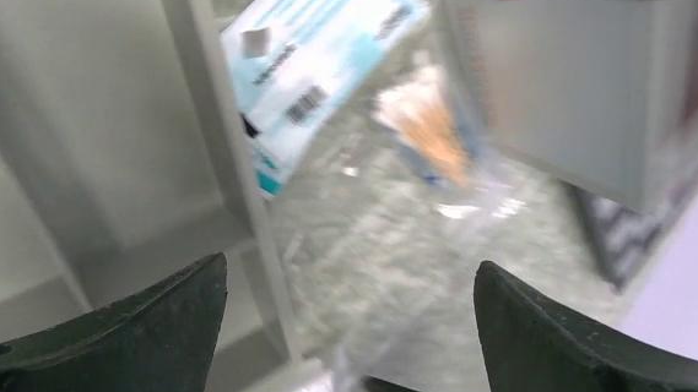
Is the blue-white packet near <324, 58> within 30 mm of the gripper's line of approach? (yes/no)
yes
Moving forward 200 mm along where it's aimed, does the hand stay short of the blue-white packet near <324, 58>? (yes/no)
no
